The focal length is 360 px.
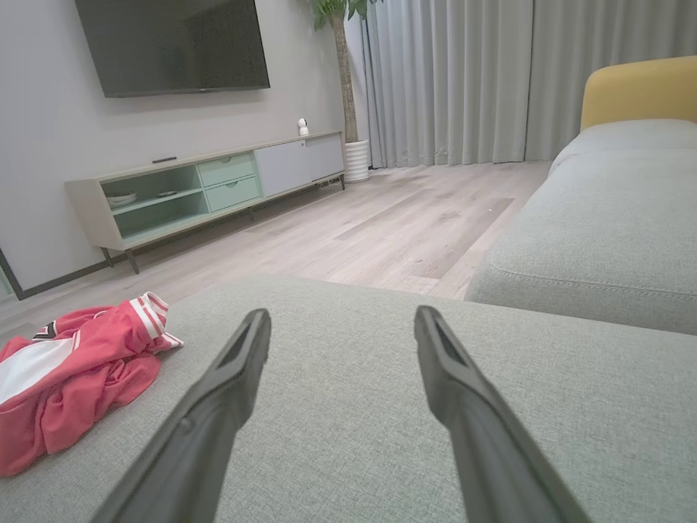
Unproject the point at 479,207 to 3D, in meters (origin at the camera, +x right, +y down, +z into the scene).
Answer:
(0.763, -0.313, 2.143)

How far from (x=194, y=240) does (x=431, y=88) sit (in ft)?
8.960

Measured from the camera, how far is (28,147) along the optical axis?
1710 millimetres

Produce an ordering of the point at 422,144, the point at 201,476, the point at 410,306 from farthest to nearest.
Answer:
1. the point at 422,144
2. the point at 410,306
3. the point at 201,476

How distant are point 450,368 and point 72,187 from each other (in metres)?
2.292

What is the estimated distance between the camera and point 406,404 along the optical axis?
0.260m

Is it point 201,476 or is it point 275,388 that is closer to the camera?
point 201,476

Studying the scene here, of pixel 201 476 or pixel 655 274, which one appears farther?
pixel 655 274

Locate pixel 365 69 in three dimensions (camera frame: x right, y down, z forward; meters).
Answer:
(0.175, -2.011, 3.915)

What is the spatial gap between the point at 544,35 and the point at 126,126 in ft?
10.517

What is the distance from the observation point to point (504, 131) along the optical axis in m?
3.426

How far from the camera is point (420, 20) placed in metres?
3.497

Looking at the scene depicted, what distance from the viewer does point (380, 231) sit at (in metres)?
1.963

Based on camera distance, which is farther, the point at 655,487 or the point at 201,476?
the point at 655,487

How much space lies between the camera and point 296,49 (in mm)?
3107

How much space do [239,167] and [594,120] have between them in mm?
2279

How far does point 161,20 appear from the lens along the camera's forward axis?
2.095 m

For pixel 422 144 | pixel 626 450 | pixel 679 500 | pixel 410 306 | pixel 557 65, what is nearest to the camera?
pixel 679 500

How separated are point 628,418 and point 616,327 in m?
0.144

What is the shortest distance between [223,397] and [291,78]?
11.278 feet

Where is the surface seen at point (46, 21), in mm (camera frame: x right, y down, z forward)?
(-1474, -1176, 1714)

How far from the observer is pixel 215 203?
219.6cm

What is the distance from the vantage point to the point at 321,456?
8.95 inches
